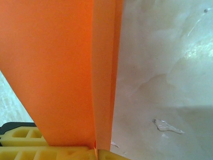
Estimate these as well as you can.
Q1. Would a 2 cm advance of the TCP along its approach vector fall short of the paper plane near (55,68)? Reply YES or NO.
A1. NO

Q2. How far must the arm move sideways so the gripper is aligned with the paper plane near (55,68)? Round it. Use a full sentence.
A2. Centering the tool tip on the paper plane near (55,68) calls for a sideways translation of 2 cm left.

